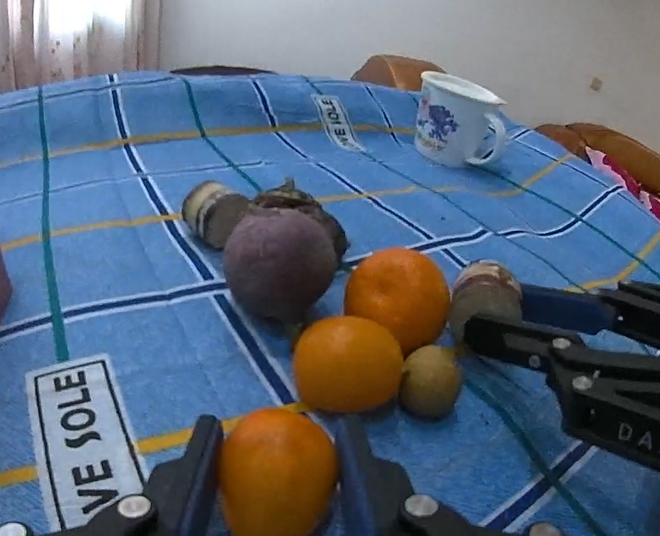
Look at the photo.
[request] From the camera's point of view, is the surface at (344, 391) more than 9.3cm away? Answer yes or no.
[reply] Yes
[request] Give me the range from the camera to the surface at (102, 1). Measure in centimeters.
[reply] 148.2cm
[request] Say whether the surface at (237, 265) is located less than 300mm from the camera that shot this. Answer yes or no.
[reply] Yes
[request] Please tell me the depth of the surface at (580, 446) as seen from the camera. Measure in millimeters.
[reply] 155mm
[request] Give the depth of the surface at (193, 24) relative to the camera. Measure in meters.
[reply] 2.143m
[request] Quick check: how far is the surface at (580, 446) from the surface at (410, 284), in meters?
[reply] 0.112m
